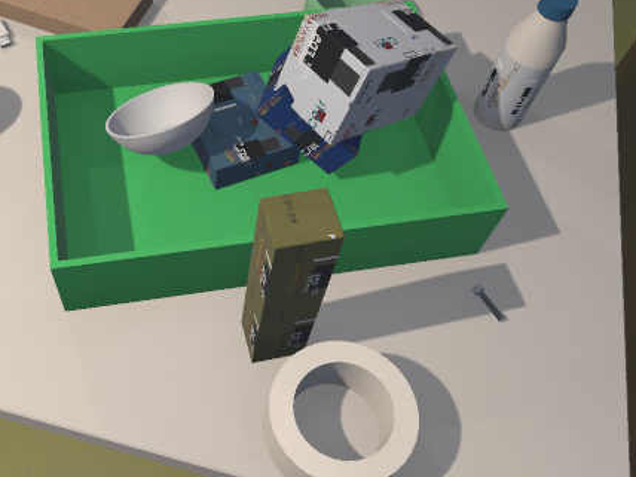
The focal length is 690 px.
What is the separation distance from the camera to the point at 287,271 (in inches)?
17.87

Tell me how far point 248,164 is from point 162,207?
9.1 centimetres

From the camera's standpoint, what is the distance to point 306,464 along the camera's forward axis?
1.621ft

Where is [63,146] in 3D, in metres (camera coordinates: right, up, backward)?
(-0.252, 0.092, -0.664)

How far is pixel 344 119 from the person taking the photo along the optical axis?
1.941 ft

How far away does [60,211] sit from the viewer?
0.587 meters

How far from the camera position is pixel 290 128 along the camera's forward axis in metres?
0.643

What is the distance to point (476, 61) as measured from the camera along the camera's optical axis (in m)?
0.815

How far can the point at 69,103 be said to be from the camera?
69.5 cm

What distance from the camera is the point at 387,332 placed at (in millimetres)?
616

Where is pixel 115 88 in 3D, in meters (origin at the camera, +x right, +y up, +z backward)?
(-0.213, 0.159, -0.714)

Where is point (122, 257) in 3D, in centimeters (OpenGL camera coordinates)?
(-15.3, -1.5, -52.8)

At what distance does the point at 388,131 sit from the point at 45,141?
0.346 m

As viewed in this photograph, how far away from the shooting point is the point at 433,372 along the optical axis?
0.602m
